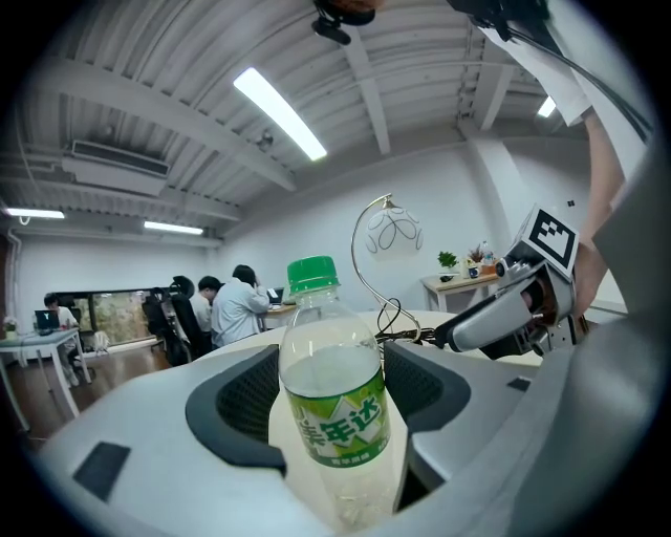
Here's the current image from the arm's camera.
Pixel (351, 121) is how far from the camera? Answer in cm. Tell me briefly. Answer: Looking through the camera, pixel (351, 121) is about 172.4 centimetres away.
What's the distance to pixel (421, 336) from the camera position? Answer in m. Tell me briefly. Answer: Pixel (421, 336) is at a depth of 0.363 metres.
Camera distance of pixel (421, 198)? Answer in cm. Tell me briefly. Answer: Pixel (421, 198) is at a depth of 204.6 centimetres.
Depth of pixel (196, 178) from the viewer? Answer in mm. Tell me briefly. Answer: The estimated depth of pixel (196, 178) from the camera is 1996 millimetres.
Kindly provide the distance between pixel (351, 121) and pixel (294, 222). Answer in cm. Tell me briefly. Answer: Measured point to point, pixel (351, 121) and pixel (294, 222) are 193.1 centimetres apart.
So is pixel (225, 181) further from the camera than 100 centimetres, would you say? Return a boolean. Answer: true
